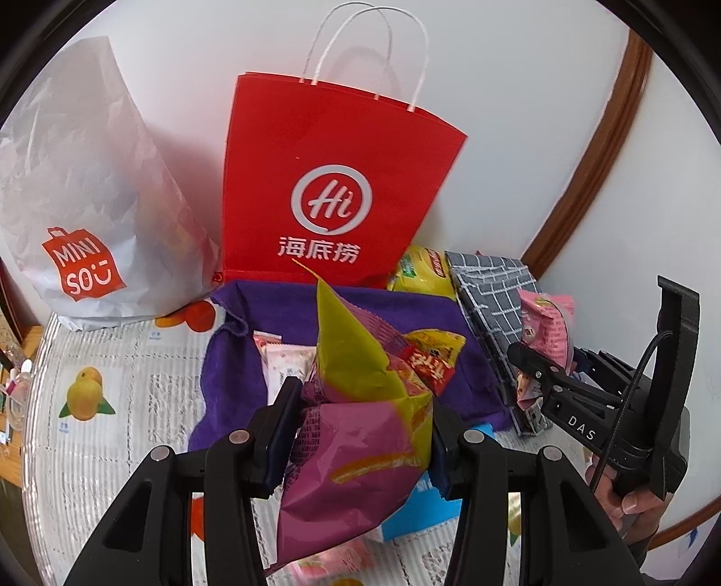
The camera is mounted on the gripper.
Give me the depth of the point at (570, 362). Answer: Relative to the camera, the point at (570, 362) sits at a depth of 16.0 centimetres.
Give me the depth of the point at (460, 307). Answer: Relative to the camera, the point at (460, 307) sits at a depth of 44.4 centimetres.
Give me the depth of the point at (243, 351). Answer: Relative to the camera, the point at (243, 351) sits at a depth of 28.5 centimetres.
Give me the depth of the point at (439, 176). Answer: Relative to the camera, the point at (439, 176) sits at a depth of 26.2 centimetres.
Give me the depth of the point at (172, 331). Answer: Relative to the camera, the point at (172, 331) sits at a depth of 27.6 centimetres.
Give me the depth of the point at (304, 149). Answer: Relative to the camera, the point at (304, 149) sits at a depth of 21.7 centimetres.
